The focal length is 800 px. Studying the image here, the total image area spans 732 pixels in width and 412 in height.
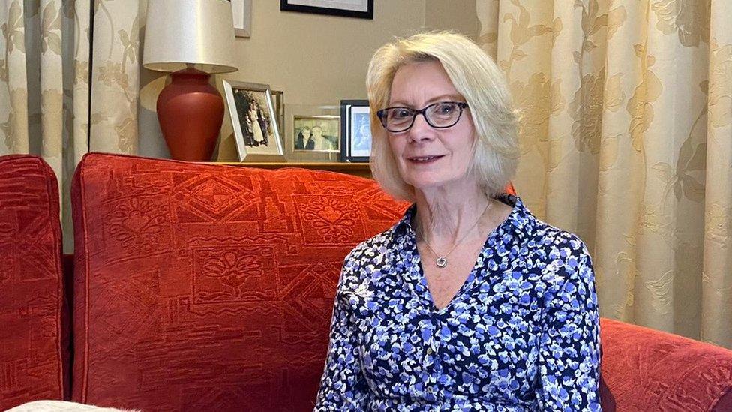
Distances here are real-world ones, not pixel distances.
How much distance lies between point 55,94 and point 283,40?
91cm

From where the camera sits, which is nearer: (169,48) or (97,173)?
(97,173)

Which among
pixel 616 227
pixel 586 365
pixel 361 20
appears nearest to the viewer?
pixel 586 365

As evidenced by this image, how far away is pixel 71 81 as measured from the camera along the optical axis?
2682mm

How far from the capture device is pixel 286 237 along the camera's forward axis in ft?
5.12

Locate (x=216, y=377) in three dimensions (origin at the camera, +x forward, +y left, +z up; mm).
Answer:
(1464, 273, -311)

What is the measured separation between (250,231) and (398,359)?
406mm

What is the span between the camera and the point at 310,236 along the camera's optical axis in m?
1.58

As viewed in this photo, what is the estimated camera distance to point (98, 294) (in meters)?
1.44

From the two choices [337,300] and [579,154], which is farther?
[579,154]

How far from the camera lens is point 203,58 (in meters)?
2.50

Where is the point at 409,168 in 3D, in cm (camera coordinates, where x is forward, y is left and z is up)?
(143, -8, 7)

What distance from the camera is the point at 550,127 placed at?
7.82ft

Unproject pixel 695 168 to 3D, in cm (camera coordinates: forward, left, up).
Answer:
(201, -83, 9)

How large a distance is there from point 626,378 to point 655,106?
0.95 metres

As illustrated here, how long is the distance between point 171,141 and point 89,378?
53.4 inches

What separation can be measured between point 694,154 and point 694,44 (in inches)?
10.7

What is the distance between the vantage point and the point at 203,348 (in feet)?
4.78

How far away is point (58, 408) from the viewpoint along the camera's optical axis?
1056 mm

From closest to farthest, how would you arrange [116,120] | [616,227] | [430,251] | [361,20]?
[430,251]
[616,227]
[116,120]
[361,20]

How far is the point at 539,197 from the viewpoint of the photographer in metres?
2.58

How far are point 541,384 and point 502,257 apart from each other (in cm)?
22
